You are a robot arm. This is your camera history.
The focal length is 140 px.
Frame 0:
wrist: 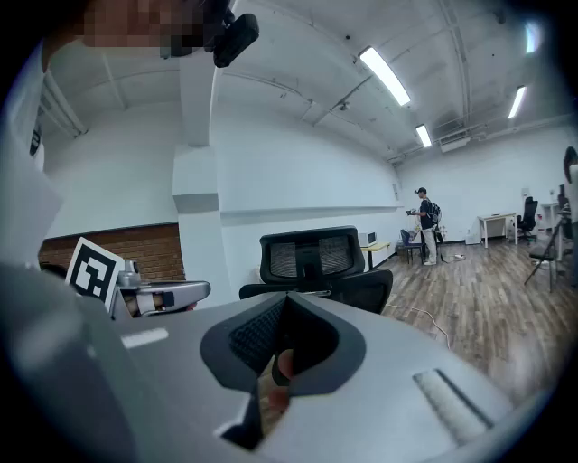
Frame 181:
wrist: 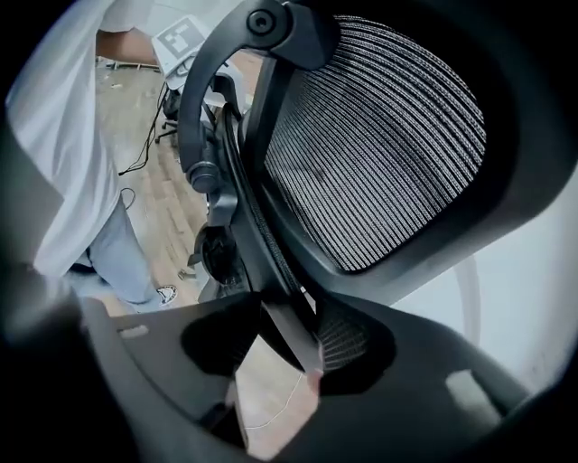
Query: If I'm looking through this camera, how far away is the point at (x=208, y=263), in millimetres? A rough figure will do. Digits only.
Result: 308
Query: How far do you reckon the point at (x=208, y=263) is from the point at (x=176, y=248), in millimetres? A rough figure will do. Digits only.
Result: 859
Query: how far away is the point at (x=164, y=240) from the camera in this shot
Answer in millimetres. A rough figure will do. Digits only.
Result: 821
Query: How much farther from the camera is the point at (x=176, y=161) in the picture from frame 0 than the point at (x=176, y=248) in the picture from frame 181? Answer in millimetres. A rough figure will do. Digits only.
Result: 157
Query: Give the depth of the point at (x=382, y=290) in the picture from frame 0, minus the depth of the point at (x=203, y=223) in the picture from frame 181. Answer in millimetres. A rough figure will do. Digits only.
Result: -733
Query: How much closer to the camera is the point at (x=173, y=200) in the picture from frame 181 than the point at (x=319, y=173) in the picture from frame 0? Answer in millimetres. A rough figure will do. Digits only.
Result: 1128
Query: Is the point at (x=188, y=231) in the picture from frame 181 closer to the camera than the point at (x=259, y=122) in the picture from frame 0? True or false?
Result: True.
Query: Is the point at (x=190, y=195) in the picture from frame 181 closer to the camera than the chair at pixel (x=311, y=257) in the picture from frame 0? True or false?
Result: False.
